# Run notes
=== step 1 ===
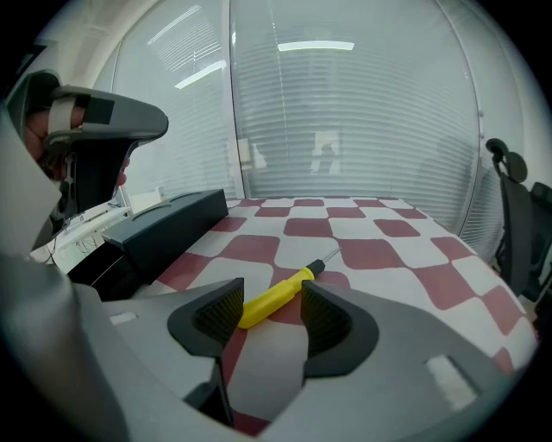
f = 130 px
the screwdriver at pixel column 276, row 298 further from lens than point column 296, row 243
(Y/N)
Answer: N
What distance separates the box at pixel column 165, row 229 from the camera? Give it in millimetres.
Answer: 147 millimetres
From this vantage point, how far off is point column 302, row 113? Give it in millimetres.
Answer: 313 millimetres
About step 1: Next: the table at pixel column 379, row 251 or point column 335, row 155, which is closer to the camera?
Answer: the table at pixel column 379, row 251
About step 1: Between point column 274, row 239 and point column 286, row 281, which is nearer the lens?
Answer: point column 286, row 281
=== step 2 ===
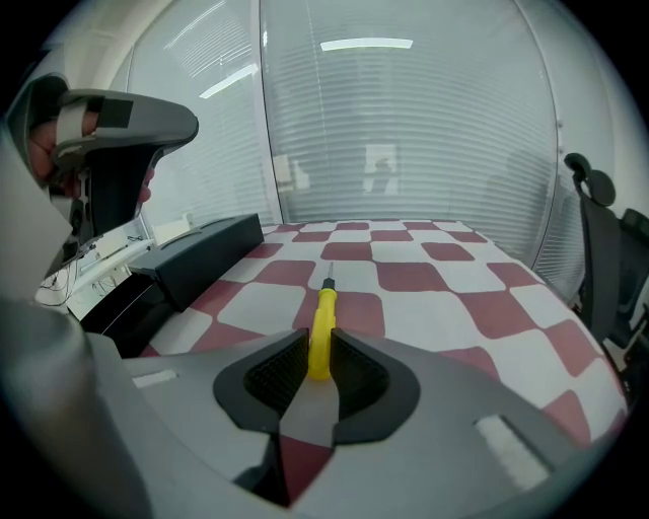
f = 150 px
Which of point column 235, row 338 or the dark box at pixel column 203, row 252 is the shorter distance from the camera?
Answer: point column 235, row 338
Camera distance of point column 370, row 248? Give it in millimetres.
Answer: 255 millimetres
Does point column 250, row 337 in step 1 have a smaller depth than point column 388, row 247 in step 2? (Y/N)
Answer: Y
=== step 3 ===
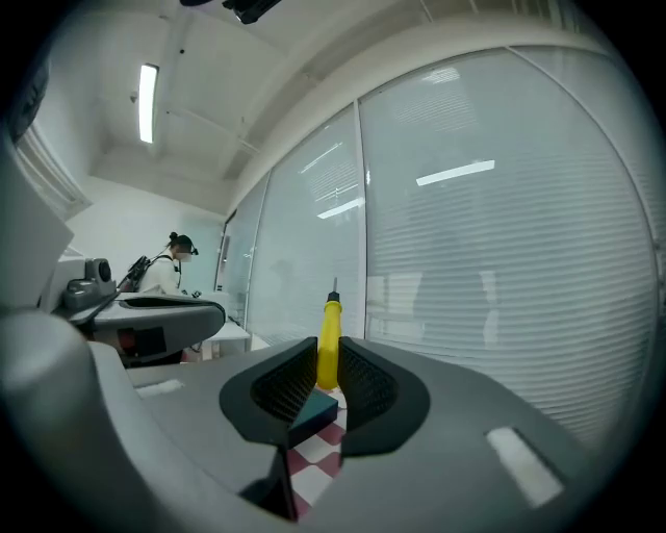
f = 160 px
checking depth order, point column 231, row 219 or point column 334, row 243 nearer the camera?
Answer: point column 334, row 243
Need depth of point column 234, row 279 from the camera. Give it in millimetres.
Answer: 1480 millimetres
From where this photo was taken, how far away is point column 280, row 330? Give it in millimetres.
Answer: 816 millimetres
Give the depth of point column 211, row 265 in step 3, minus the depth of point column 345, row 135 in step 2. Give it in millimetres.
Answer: 1978 millimetres
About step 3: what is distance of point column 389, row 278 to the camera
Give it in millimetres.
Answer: 483 millimetres
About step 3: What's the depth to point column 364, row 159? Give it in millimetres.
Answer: 622 millimetres
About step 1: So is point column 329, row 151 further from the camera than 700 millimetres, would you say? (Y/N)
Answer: N
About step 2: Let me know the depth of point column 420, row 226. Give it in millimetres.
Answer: 333 millimetres
